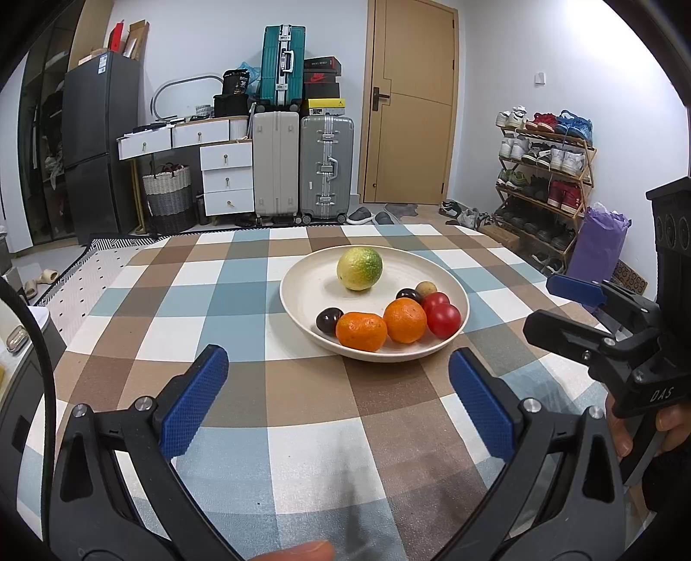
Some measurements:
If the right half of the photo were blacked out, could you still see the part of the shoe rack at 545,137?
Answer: no
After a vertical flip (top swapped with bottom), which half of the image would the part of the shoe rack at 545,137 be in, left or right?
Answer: right
